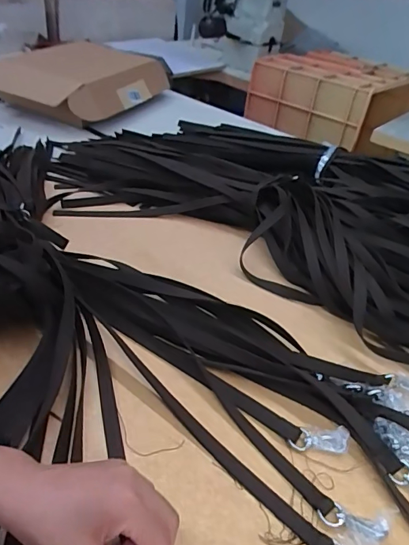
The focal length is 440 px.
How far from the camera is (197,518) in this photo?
0.37 meters

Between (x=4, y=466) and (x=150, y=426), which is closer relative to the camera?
(x=4, y=466)

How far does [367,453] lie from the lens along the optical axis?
1.434 ft

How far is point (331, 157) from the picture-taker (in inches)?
33.86

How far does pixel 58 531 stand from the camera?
0.28m

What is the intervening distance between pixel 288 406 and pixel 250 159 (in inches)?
22.30

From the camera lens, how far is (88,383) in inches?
18.45

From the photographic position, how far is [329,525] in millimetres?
375

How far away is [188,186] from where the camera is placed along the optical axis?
77.4 centimetres

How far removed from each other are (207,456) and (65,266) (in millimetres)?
290

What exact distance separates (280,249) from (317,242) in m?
0.07

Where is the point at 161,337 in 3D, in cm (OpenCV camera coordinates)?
(-5.2, 7.9, 52.8)

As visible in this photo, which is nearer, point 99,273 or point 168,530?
point 168,530

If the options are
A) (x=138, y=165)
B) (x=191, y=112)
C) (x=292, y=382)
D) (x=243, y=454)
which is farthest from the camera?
(x=191, y=112)

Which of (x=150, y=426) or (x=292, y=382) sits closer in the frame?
(x=150, y=426)

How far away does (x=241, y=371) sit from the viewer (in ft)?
1.64

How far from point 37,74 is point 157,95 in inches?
13.73

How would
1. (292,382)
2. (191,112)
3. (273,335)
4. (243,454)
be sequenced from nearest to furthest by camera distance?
(243,454) → (292,382) → (273,335) → (191,112)

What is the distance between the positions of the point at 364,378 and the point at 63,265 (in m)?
0.38

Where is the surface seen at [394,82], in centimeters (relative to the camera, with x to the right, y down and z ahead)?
(63.5, -63.5, 148.6)

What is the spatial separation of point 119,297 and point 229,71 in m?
1.42

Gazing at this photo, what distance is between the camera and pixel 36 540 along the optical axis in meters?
0.28

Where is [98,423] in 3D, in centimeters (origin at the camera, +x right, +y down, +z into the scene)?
(-10.6, 15.1, 43.4)
